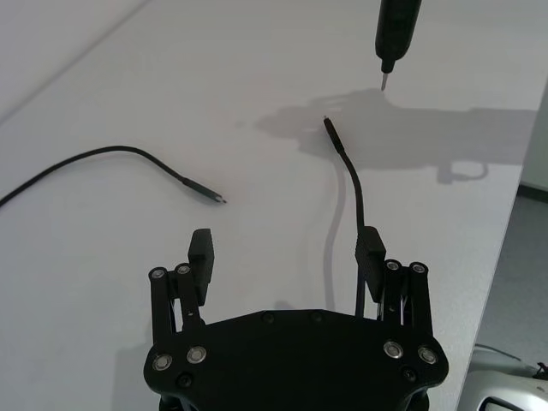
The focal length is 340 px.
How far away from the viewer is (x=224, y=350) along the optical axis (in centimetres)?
10.0

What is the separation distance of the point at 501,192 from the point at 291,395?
26.9 cm

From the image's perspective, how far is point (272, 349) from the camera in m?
0.10

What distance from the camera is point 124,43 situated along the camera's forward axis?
0.42m

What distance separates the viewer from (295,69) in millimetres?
379

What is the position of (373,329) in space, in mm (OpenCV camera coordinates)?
(31, 38, 105)

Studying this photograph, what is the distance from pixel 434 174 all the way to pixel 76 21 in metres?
0.47

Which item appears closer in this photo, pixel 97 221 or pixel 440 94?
pixel 97 221

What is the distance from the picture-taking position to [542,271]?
1051 mm

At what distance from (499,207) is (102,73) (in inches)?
16.58

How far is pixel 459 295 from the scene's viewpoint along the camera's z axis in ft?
0.75

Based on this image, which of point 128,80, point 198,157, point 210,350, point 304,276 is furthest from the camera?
point 128,80

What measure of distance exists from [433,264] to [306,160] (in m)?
0.13

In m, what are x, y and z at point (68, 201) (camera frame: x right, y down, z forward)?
(-0.170, -0.004, 0.277)

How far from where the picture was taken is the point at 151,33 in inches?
17.07

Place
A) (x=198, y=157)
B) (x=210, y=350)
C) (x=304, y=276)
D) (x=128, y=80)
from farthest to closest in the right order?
(x=128, y=80)
(x=198, y=157)
(x=304, y=276)
(x=210, y=350)

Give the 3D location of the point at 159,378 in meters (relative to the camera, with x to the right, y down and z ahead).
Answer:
(-0.031, 0.048, 0.093)

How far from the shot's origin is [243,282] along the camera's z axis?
0.769ft

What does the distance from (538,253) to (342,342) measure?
51.31 inches

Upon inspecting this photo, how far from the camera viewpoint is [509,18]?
0.45 metres

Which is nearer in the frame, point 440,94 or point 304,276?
point 304,276

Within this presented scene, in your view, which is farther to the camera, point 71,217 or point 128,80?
point 128,80

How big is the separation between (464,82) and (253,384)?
38.5 cm
